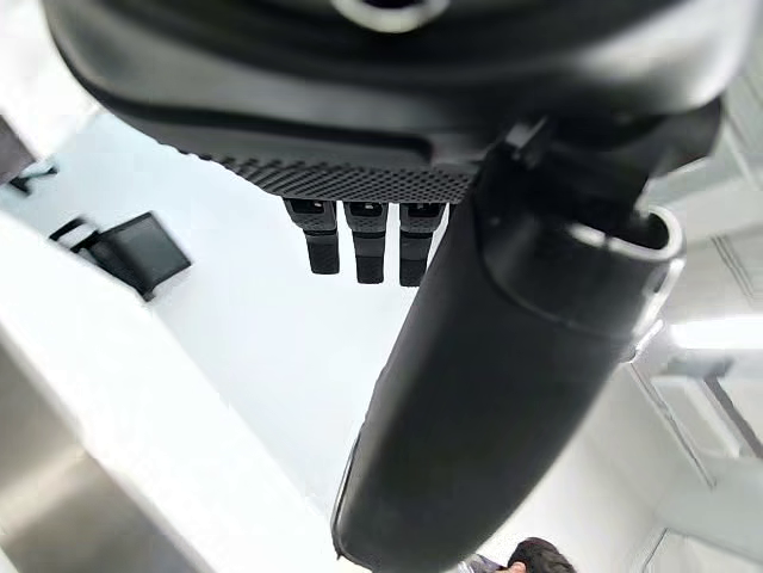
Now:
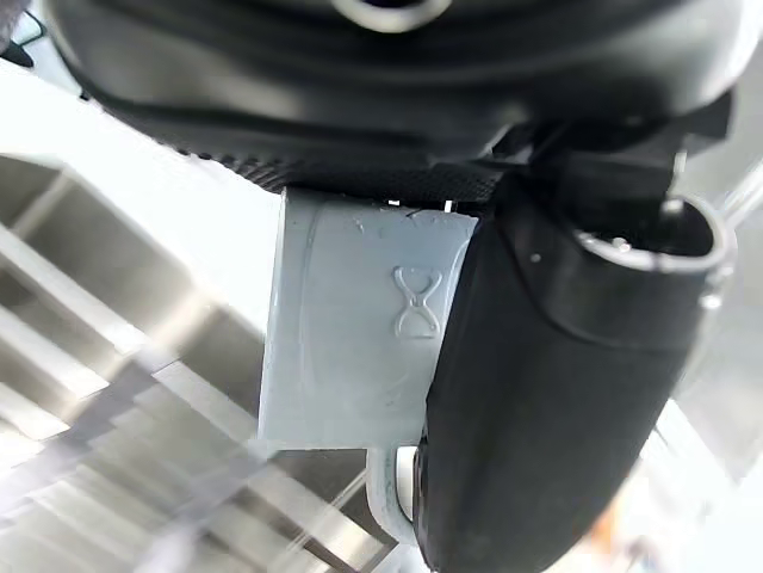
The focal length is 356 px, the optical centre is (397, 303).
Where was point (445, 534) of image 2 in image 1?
on the gripper
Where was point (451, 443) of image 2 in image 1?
on the gripper
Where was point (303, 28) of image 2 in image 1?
on the gripper
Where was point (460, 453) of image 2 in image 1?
on the gripper
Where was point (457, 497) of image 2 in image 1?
on the gripper
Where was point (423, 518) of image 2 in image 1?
on the gripper
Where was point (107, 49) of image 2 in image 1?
on the gripper
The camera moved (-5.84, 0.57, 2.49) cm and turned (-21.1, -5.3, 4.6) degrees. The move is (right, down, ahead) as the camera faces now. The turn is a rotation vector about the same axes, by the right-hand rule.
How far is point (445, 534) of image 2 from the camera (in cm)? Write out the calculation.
Same point in image 1: it moves with the camera, so can't triangulate
Estimated depth ≈ 7.2 cm
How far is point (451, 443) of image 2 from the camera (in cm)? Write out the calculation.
Same point in image 1: it moves with the camera, so can't triangulate
Estimated depth ≈ 6.6 cm
